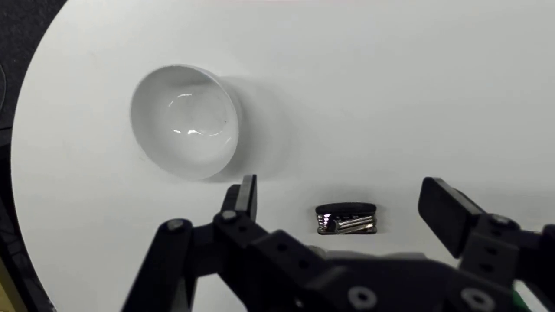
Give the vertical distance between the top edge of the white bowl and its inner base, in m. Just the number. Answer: 0.067
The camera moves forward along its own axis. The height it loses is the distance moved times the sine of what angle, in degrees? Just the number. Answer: 67
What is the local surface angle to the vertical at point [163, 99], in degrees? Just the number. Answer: 27
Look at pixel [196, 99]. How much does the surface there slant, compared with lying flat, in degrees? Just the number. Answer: 14
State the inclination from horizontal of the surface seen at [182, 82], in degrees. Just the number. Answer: 62
